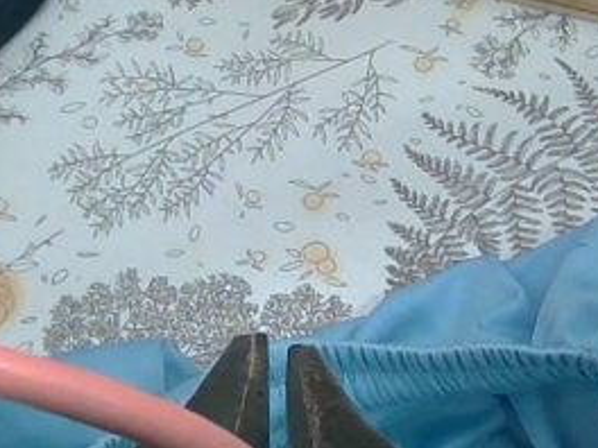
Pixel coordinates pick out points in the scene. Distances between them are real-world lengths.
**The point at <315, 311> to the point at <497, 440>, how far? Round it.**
about 9 cm

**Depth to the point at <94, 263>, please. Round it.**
about 38 cm

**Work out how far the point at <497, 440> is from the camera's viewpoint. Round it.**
about 33 cm

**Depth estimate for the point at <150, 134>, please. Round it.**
about 40 cm

